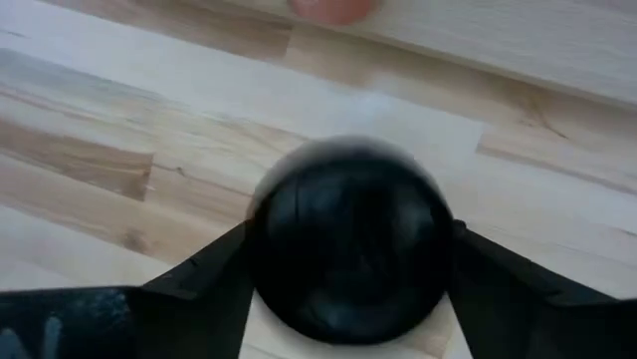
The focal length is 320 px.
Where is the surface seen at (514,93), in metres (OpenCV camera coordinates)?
(0.128, -0.059, 0.214)

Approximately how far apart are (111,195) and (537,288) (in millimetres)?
299

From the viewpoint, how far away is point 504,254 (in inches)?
3.12

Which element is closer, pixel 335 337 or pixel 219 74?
pixel 335 337

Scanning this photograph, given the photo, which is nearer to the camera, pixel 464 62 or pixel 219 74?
pixel 464 62

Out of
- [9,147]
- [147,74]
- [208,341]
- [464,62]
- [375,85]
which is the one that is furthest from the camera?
[9,147]

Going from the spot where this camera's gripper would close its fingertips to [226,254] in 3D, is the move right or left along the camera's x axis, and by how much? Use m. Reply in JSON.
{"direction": "left", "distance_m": 0.034}

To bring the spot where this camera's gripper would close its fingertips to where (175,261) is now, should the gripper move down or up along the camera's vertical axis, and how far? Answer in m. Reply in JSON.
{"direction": "down", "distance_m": 0.048}

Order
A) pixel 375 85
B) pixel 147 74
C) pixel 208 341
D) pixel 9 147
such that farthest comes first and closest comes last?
1. pixel 9 147
2. pixel 147 74
3. pixel 375 85
4. pixel 208 341

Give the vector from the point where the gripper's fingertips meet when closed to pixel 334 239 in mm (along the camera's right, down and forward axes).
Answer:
(-8, -4, -31)

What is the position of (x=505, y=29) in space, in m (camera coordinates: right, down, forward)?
(0.097, -0.080, 0.169)

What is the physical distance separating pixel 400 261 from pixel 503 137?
0.594ft

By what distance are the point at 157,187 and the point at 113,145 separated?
5.1 cm

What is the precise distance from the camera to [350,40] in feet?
0.738

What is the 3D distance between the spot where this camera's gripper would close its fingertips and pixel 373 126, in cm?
13.7

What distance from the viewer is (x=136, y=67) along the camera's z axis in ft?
0.819

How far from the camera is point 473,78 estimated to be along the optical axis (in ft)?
0.712

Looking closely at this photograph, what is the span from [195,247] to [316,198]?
216 millimetres

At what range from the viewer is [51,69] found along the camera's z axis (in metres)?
0.260

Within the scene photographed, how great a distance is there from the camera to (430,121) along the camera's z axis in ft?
0.736

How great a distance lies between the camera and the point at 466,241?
0.287ft

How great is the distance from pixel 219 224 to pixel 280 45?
145mm

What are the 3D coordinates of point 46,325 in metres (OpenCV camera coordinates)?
(-0.031, 0.016, 0.035)

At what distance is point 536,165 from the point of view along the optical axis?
21.8 centimetres

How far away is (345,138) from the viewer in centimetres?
23.4

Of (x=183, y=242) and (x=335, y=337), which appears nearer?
(x=335, y=337)
